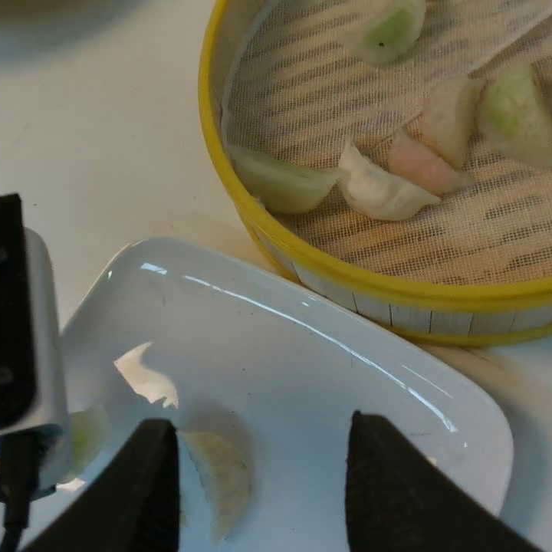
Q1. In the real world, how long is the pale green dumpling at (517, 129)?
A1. approx. 51 millimetres

